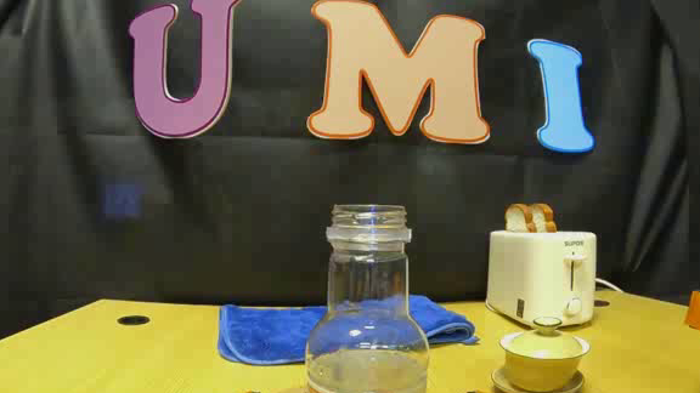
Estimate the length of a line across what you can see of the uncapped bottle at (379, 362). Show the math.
Real size ≈ 5.9 cm
Endpoints: (305, 356), (428, 366)
Size in the image = √((428 - 305)² + (366 - 356)²) = 123 px
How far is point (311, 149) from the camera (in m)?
0.66
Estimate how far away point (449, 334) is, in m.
0.52
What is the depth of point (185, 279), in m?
0.65
